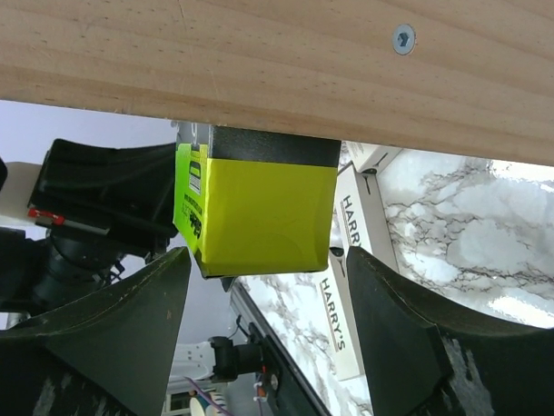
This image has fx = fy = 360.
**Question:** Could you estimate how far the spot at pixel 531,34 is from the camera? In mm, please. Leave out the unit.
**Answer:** 145

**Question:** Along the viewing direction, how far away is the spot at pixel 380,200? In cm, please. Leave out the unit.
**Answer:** 44.7

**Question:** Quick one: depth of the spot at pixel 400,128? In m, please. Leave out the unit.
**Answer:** 0.131

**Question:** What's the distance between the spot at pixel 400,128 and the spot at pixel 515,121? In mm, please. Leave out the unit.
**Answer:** 62

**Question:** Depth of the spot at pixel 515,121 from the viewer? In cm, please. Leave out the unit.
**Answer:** 15.2

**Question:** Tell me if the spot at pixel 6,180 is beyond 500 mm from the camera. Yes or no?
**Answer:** No.

